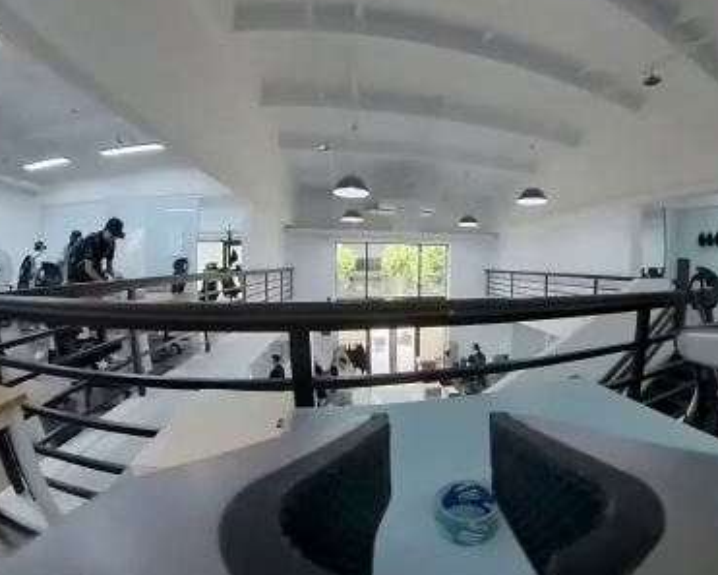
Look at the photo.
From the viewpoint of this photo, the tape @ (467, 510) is 0.4 m away.
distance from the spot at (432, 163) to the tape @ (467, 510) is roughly 6.1 m
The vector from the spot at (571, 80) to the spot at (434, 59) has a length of 1.8 m.
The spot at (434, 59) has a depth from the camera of 2.9 m.
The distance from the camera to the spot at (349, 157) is 5.7 m.
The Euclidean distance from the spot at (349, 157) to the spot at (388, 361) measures 5.4 m.
